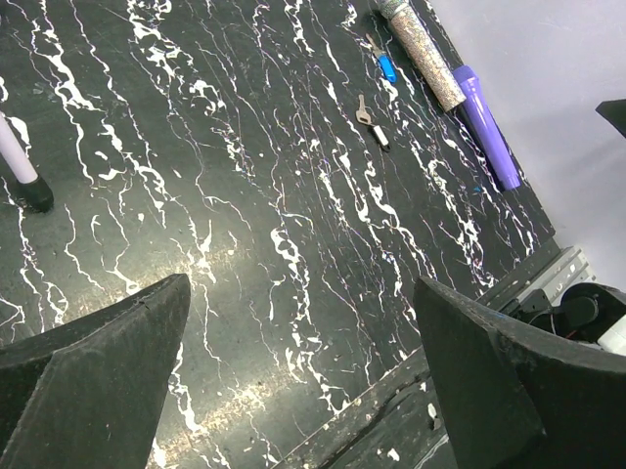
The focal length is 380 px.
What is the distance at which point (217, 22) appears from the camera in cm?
47.5

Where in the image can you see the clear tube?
(423,54)

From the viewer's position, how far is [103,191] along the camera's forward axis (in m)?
0.344

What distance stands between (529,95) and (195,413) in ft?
2.539

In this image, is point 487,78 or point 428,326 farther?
point 487,78

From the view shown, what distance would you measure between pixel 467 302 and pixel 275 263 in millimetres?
307

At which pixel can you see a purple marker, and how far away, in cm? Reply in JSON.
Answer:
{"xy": [486, 125], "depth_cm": 67.0}

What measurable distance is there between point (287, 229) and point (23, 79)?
0.282 m

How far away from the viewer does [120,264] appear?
0.333 metres

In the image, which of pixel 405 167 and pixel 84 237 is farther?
pixel 405 167

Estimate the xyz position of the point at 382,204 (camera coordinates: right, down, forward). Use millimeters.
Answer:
(104, -45, 518)

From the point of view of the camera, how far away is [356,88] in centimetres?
56.7

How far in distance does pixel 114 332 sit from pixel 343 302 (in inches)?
14.18

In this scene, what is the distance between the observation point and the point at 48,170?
1.072 feet

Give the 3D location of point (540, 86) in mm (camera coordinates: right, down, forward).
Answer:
(433, -280, 699)

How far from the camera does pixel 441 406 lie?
12.1 centimetres

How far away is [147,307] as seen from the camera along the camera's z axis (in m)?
0.110

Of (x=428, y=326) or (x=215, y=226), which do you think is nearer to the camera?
(x=428, y=326)

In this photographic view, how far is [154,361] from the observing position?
11.6 centimetres
